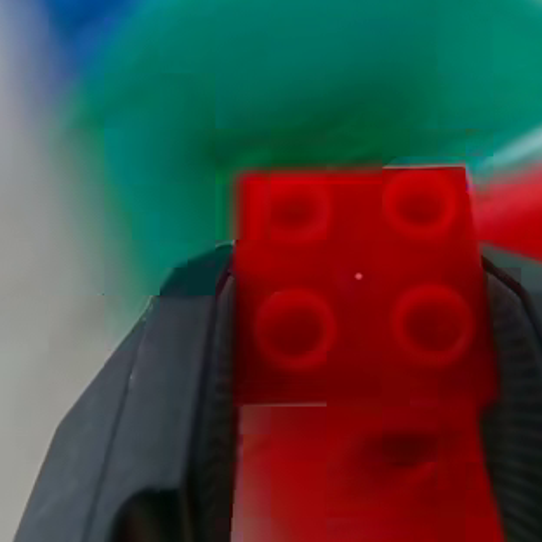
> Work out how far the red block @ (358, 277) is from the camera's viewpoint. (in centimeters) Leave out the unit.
8.4
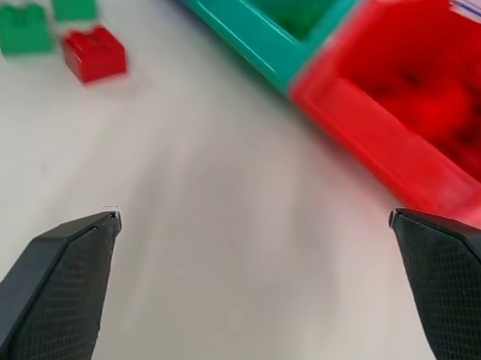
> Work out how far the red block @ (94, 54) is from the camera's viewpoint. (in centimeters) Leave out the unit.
25.0
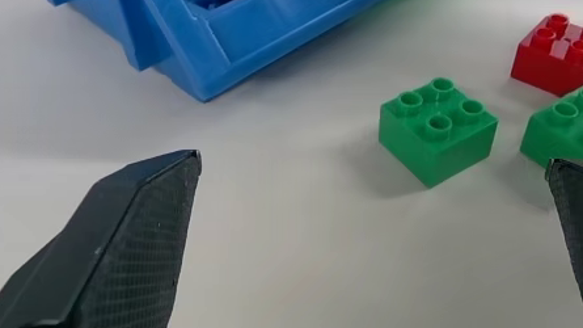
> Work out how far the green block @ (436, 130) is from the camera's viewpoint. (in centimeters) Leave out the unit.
18.8
